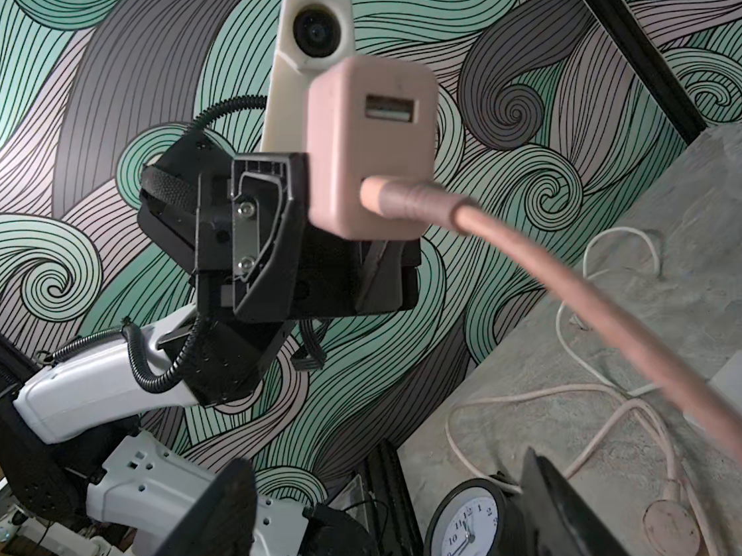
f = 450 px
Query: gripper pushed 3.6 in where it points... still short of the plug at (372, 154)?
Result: no
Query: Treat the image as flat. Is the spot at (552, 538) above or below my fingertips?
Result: below
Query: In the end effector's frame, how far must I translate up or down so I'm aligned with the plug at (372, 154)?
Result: up by 2.1 in
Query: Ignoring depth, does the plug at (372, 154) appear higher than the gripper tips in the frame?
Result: yes
